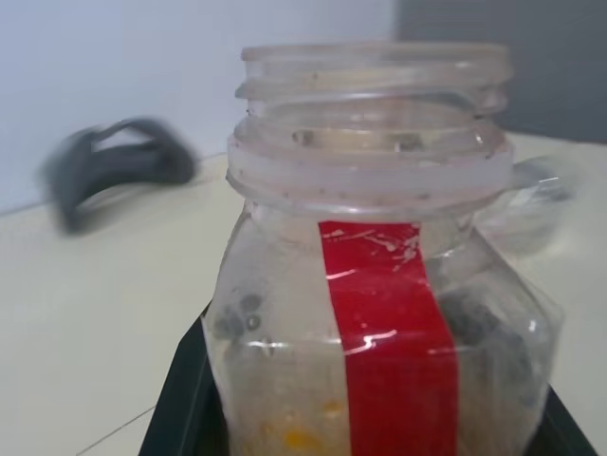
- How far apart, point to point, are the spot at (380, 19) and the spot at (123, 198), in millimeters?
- Roughly 618 millimeters.
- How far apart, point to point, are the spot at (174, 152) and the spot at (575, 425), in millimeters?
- Roughly 469 millimeters.
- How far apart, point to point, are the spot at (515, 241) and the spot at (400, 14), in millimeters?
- Roughly 671 millimeters.
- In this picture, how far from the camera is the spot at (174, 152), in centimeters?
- I'd estimate 46.3 centimeters.
